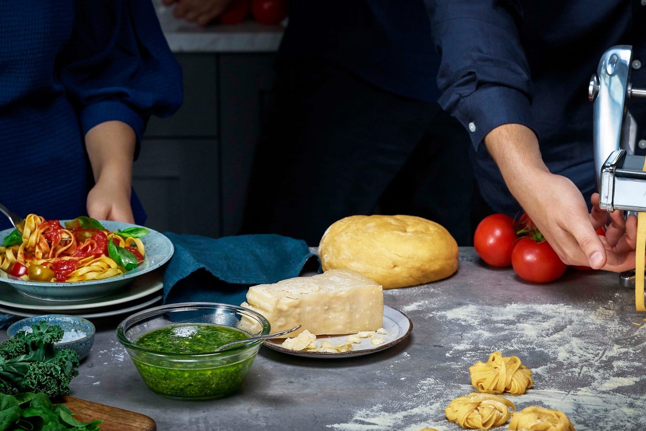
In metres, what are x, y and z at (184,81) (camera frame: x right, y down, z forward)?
(-0.51, -0.49, 3.33)

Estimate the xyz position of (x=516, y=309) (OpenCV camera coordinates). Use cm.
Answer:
(33, 16, 151)

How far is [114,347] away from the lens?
1.40 metres

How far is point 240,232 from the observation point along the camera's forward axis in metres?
3.50

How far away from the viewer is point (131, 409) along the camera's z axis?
1.19 metres

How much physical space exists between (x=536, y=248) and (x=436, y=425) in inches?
22.6

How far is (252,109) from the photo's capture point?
333cm

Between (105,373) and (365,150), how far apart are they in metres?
1.57

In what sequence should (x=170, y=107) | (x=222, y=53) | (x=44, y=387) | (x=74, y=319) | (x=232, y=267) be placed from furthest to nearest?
(x=222, y=53)
(x=170, y=107)
(x=232, y=267)
(x=74, y=319)
(x=44, y=387)

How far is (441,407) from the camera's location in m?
1.17

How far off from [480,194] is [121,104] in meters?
0.91

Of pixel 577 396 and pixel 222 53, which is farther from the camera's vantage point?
pixel 222 53

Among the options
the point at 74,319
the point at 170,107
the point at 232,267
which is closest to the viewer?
the point at 74,319

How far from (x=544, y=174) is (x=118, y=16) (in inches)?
44.2

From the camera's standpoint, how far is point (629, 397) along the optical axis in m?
1.19

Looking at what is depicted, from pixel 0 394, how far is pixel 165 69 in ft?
4.14

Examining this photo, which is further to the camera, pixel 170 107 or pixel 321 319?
pixel 170 107

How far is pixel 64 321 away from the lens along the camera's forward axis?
4.44 feet

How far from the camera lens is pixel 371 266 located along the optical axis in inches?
62.8

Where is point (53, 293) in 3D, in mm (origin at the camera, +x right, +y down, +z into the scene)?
(-429, 124, 1478)

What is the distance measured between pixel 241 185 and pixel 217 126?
0.83 ft

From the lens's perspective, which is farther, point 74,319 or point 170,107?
point 170,107

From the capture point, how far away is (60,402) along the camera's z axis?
1.19 m
